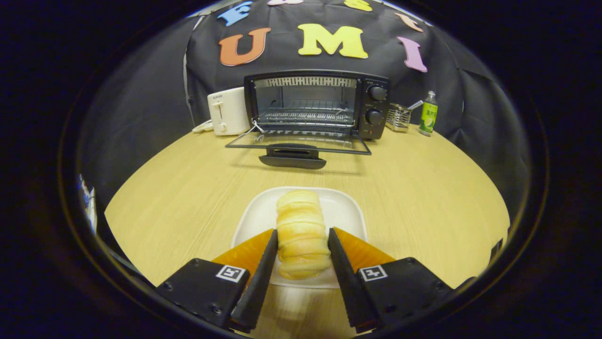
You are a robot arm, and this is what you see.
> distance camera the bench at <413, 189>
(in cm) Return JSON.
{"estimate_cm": 20}
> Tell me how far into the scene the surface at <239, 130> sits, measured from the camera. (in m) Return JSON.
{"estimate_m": 0.38}
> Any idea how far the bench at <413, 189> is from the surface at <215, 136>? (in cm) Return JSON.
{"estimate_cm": 53}
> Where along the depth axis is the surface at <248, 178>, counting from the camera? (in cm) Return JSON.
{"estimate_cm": 24}
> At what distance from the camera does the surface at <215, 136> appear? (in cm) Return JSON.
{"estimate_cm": 42}
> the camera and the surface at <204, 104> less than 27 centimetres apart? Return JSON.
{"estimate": false}
